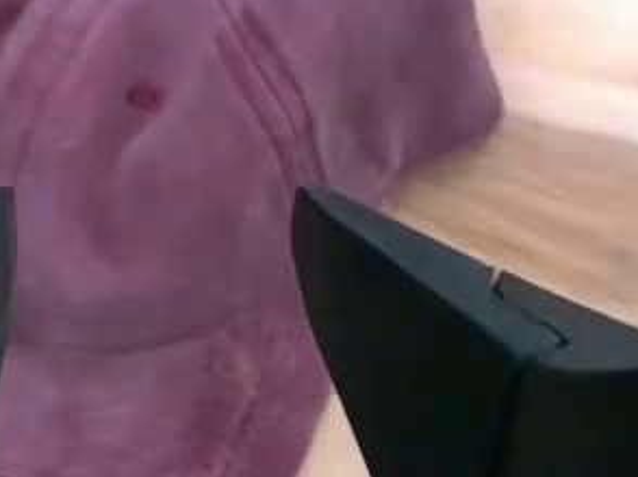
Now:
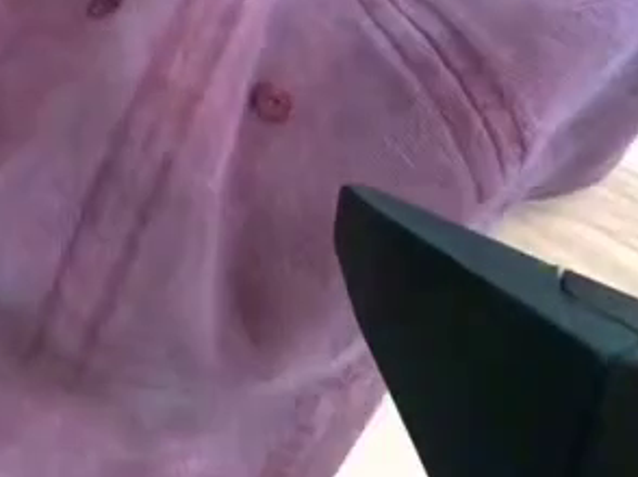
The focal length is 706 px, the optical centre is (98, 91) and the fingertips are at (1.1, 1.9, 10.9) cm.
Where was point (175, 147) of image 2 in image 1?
[33, 123]
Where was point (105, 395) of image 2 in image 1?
[36, 342]
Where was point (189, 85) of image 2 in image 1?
[45, 78]
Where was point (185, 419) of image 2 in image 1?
[94, 358]
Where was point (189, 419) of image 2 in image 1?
[98, 358]
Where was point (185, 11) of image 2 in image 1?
[46, 31]
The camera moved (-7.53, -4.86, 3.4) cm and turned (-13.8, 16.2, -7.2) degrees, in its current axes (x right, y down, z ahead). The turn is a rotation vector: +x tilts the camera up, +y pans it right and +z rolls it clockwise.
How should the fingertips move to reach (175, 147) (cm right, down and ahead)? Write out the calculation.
Same point in image 1: (33, 123)
Lens distortion: small
Corrected for the turn = (33, 123) rotated by (13.8, -16.2, 7.2) degrees = (-176, -76)
Parallax in x = -176 - 175 = -351 px
Pixels from centre = -176 - 98 = -274 px
Depth = (focal length * move right - pixels from centre * move ahead) / parallax = (706 * (-7.53) - (-274) * 3.4) / (-351) = (-5316.18 - (-931.6)) / (-351) = -4384.58 / (-351) = 12.5 cm
Right of the camera = (x - centre x) * depth / focal length = (175 - 98) * 12.5 / 706 = 1.4 cm
Down from the camera = (y - centre y) * depth / focal length = (147 - 91) * 12.5 / 706 = 1.0 cm
Offset = (right, down, depth) - fingertips = (1.4, 1.0, 12.5) - (1.1, 1.9, 10.9) = (0.3, -0.9, 1.6) cm
Between the fingers? no
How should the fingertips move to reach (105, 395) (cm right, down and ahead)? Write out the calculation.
Same point in image 1: (36, 342)
Lens distortion: small
Corrected for the turn = (36, 342) rotated by (13.8, -16.2, 7.2) degrees = (-189, 150)
Parallax in x = -189 - 105 = -294 px
Pixels from centre = -189 - 98 = -287 px
Depth = (focal length * move right - pixels from centre * move ahead) / parallax = (706 * (-7.53) - (-287) * 3.4) / (-294) = (-5316.18 - (-975.8)) / (-294) = -4340.38 / (-294) = 14.8 cm
Right of the camera = (x - centre x) * depth / focal length = (105 - 98) * 14.8 / 706 = 0.1 cm
Down from the camera = (y - centre y) * depth / focal length = (395 - 91) * 14.8 / 706 = 6.4 cm
Offset = (right, down, depth) - fingertips = (0.1, 6.4, 14.8) - (1.1, 1.9, 10.9) = (-1.0, 4.5, 3.9) cm
Between the fingers? no
